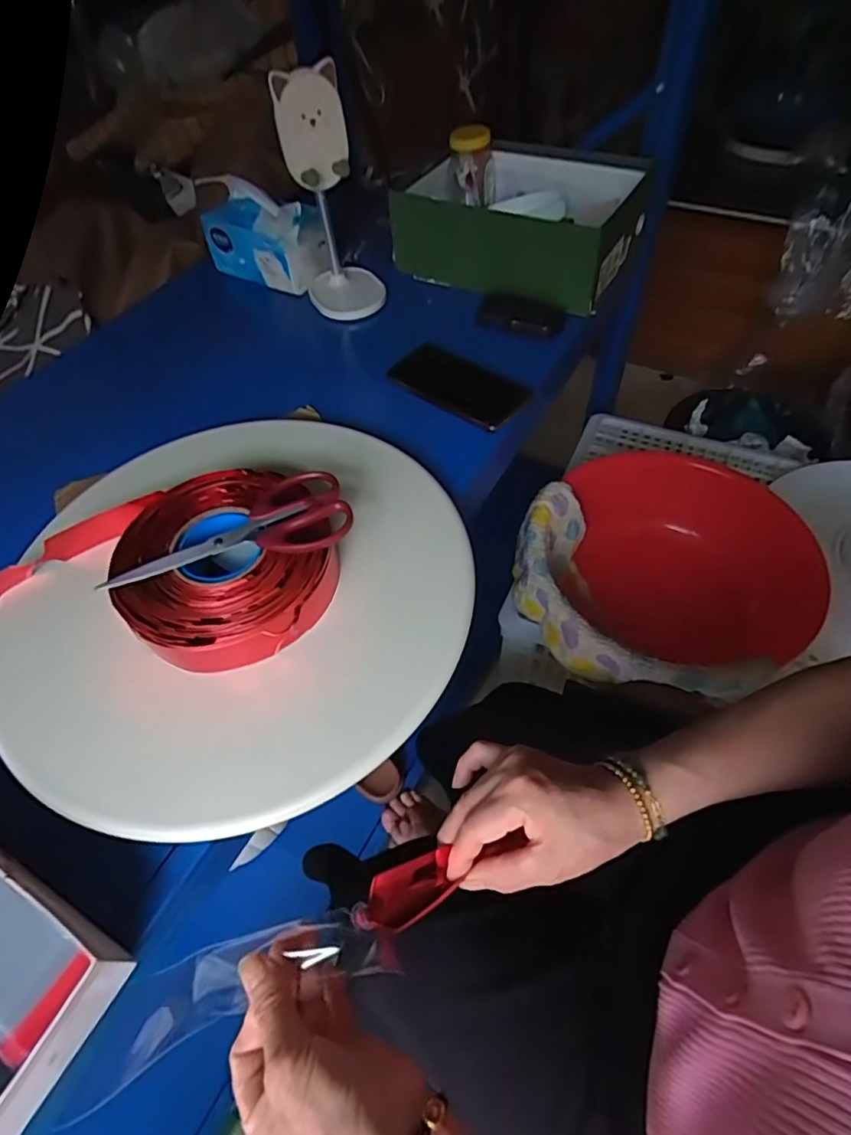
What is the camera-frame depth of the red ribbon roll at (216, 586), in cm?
48.3
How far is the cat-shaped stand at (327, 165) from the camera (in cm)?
70.8
